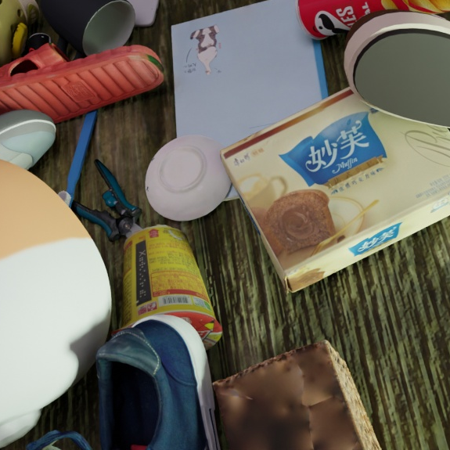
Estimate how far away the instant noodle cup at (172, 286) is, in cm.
71.6
